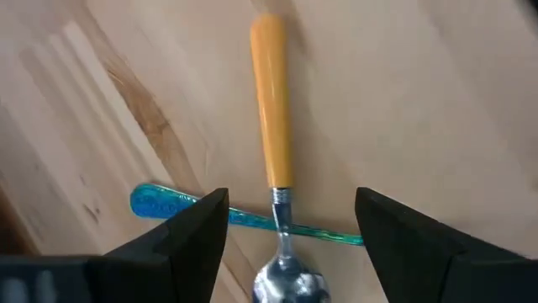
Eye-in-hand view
Which direction, left or right, would a camera pan that heads away from the fork near (165, 203)?
right
If the fork near (165, 203) slides right in the image, does the sideways gap between it and the spoon near (271, 109) get smaller?
yes
